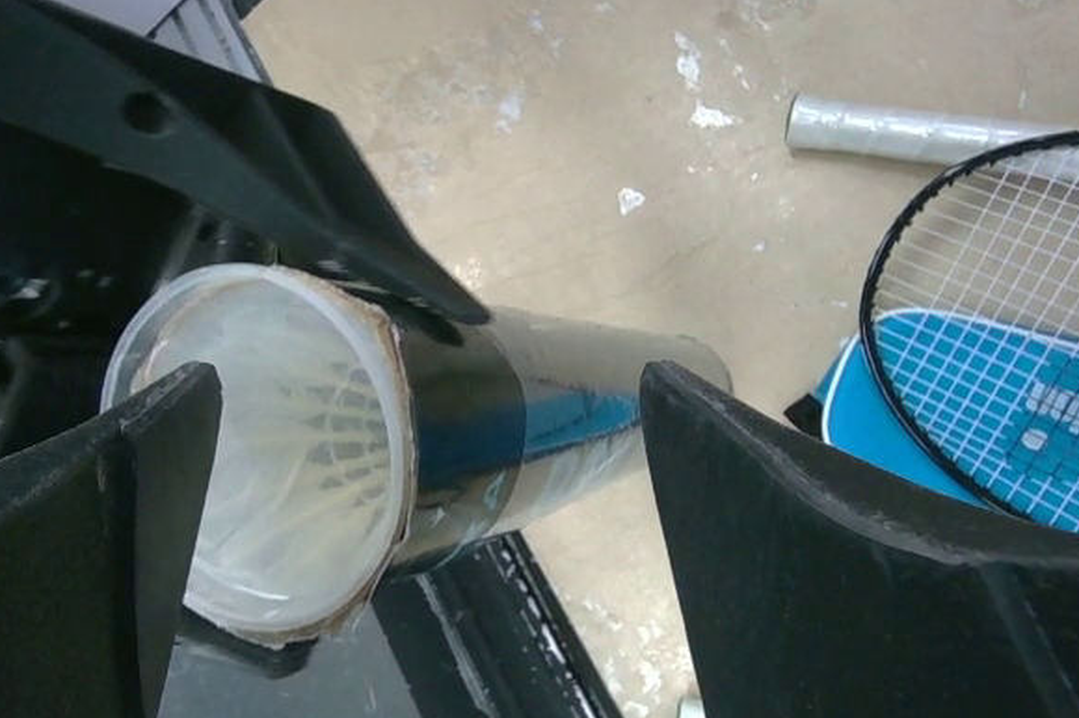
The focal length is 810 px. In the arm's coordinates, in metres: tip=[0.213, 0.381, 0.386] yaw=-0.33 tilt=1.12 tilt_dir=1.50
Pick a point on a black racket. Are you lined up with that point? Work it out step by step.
Black racket: at (1039, 278)
Going straight down, the gripper lands at: (469, 376)
Offset right in the picture ~ 0.153 m
Offset up in the picture ~ 0.060 m
Picture right, in the arm's axes = (cos(yaw), sin(yaw)) = (cos(-0.33), sin(-0.33)) = (0.946, -0.324)
Picture up, in the arm's axes = (-sin(yaw), cos(yaw)) = (0.324, 0.946)
Move = offset right * picture right + offset up * picture up = 0.153 * (0.946, -0.324) + 0.060 * (0.324, 0.946) = (0.164, 0.007) m
New position = tip + move = (0.213, 0.381) + (0.164, 0.007) = (0.377, 0.388) m
Distance to move = sqrt(0.164**2 + 0.007**2) = 0.164 m
Lined up (within 0.02 m)? 0.164 >= 0.02, so no
